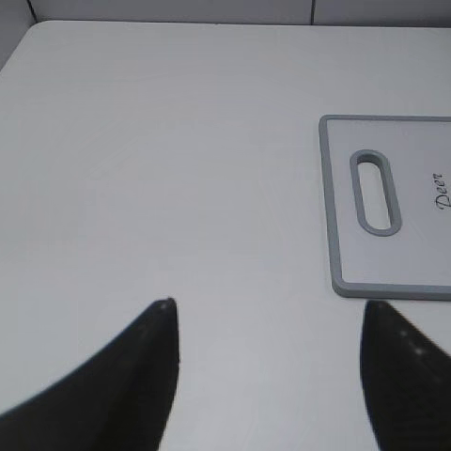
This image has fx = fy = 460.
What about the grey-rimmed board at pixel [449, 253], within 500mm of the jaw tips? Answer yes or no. yes
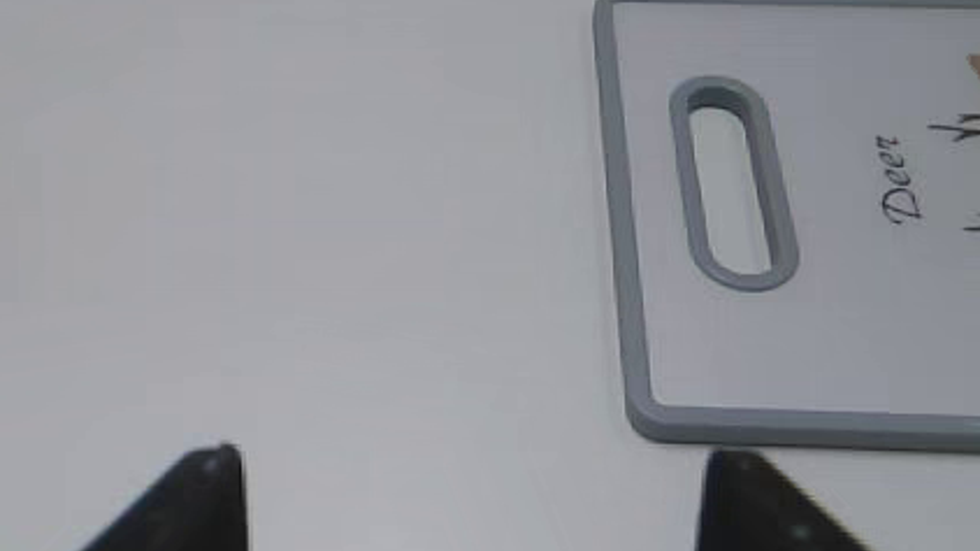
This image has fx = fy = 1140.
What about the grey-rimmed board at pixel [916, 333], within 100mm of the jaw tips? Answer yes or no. no
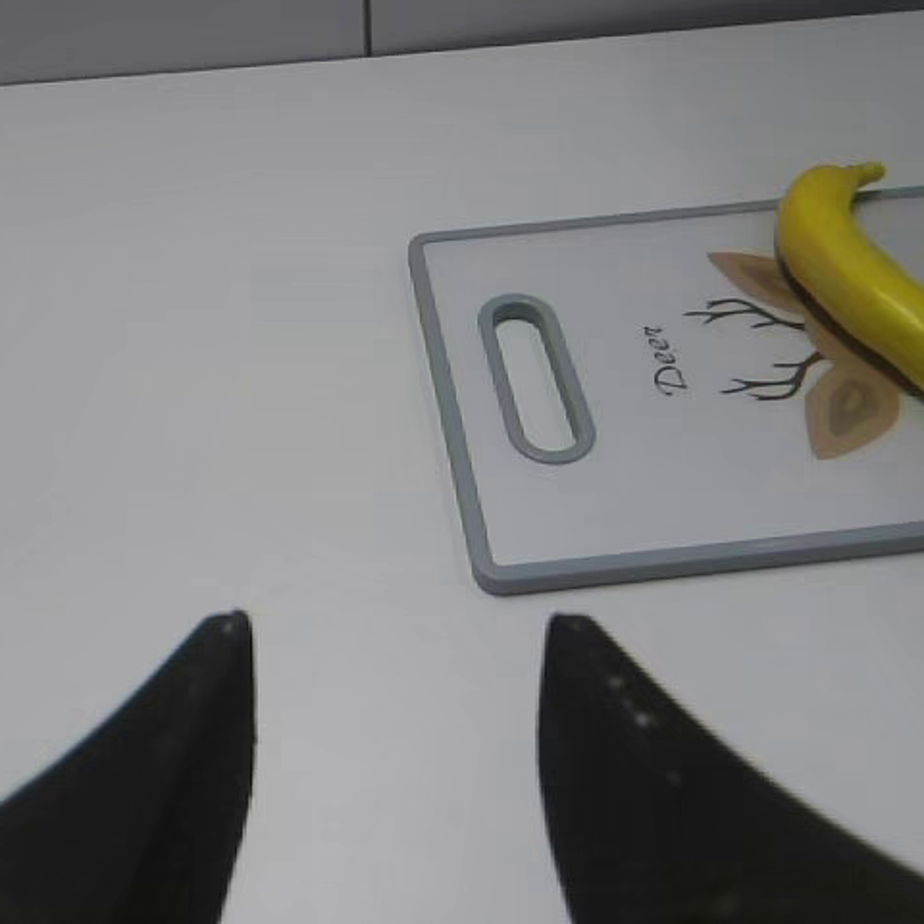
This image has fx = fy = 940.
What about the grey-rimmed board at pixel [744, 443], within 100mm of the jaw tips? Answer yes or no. no
